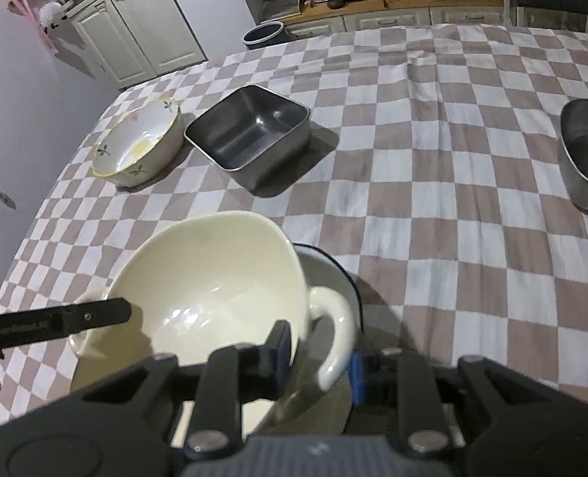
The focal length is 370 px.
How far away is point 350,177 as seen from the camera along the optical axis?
0.35 m

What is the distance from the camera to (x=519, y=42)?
0.39m

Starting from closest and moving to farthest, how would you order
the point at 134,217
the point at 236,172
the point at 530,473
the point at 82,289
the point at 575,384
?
1. the point at 530,473
2. the point at 575,384
3. the point at 236,172
4. the point at 82,289
5. the point at 134,217

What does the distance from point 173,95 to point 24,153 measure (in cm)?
65.3

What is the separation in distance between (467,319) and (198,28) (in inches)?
95.62

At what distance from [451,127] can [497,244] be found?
0.14m

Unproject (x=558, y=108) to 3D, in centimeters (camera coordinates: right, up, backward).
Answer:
(28.2, 14.4, -30.9)

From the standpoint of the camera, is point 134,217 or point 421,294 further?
point 134,217

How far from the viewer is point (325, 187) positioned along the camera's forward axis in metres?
0.35

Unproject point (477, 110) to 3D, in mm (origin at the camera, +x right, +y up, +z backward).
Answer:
(192, 138, -344)

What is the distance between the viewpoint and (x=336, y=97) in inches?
16.79

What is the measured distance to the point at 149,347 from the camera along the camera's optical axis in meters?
0.21

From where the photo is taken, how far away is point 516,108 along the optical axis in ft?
1.07

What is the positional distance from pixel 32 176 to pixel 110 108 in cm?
47.1

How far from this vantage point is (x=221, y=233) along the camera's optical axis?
0.21 meters

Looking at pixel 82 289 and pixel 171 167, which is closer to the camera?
pixel 82 289

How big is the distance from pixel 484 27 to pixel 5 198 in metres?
1.18

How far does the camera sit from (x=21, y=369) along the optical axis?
35.4 centimetres

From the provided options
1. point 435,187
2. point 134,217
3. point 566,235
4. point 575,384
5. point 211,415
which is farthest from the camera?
point 134,217

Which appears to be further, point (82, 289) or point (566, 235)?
point (82, 289)

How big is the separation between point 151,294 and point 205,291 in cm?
3.8

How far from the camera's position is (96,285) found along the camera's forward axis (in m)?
0.39

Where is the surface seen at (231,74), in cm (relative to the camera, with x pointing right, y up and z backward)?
(-10.3, 26.5, -55.6)
